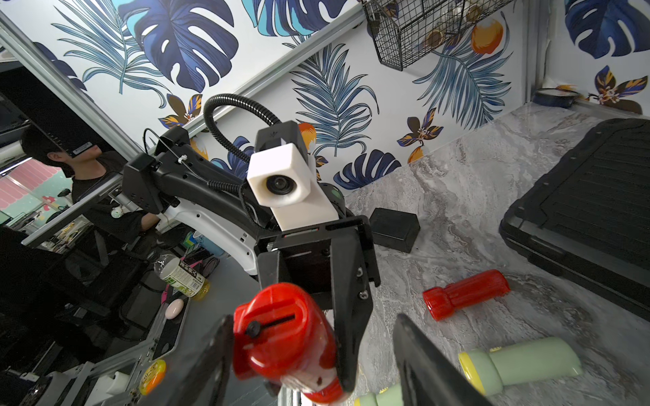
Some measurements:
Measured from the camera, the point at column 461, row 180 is 55.9 cm away.
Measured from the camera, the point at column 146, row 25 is 49.9 cm away.
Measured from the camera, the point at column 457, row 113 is 68.8 cm away.
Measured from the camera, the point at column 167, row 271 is 64.3 cm away.
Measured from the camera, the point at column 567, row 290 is 33.4 cm away.
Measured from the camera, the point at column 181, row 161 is 31.6 cm away.
